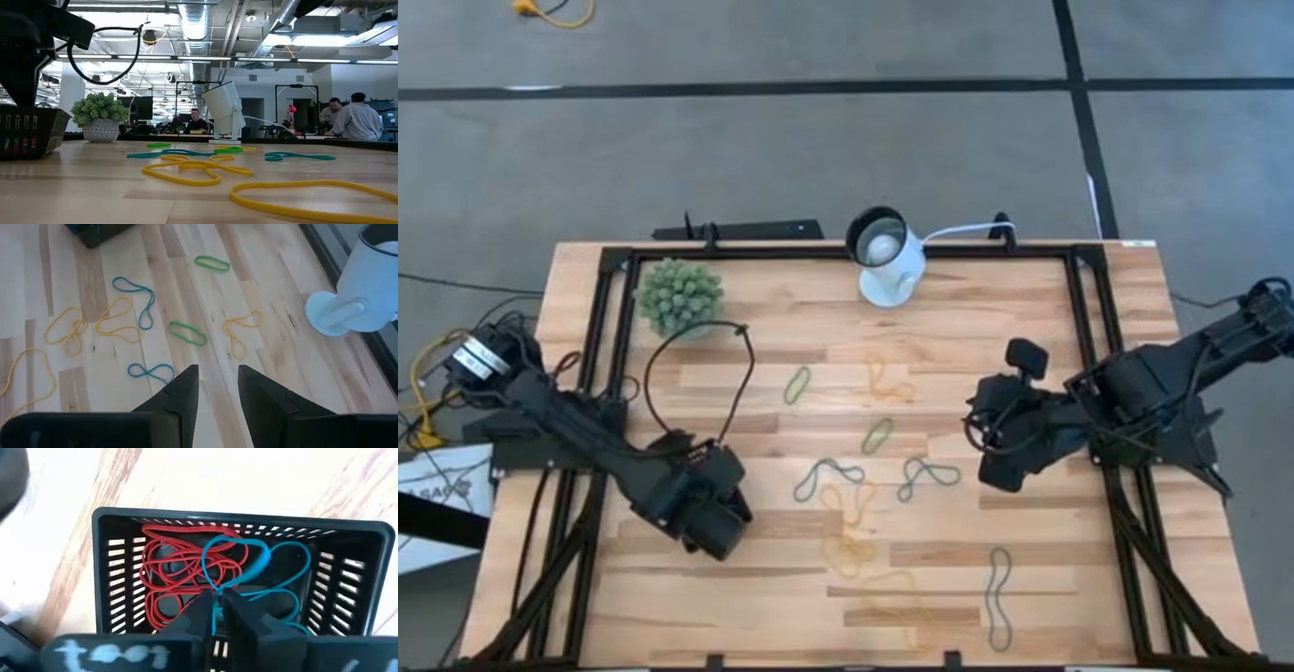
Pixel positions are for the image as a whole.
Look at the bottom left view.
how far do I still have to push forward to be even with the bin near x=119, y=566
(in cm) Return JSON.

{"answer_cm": 3.3}

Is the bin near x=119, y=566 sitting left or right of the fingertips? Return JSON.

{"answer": "left"}

